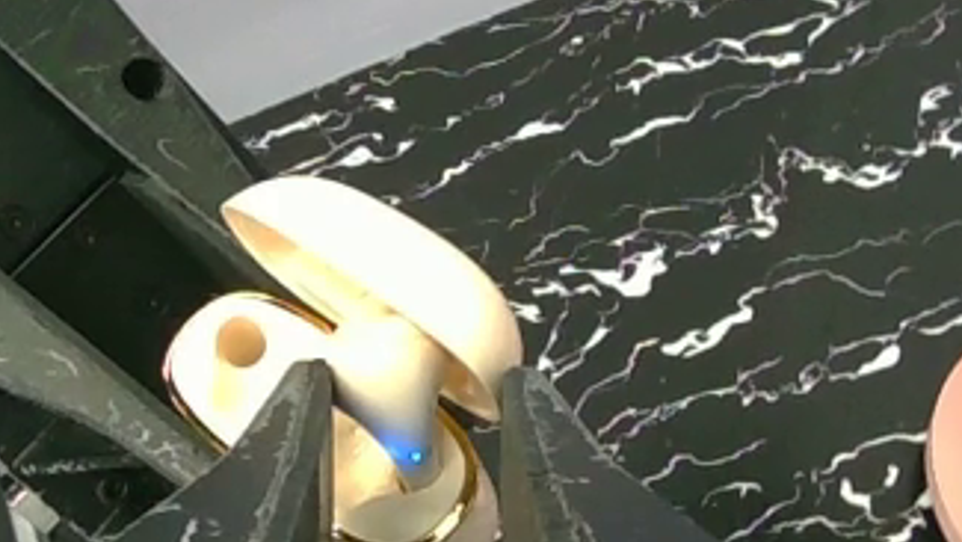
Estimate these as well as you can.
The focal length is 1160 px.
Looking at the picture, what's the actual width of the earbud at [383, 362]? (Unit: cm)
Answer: 1.9cm
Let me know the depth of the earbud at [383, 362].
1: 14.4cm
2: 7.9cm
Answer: 1
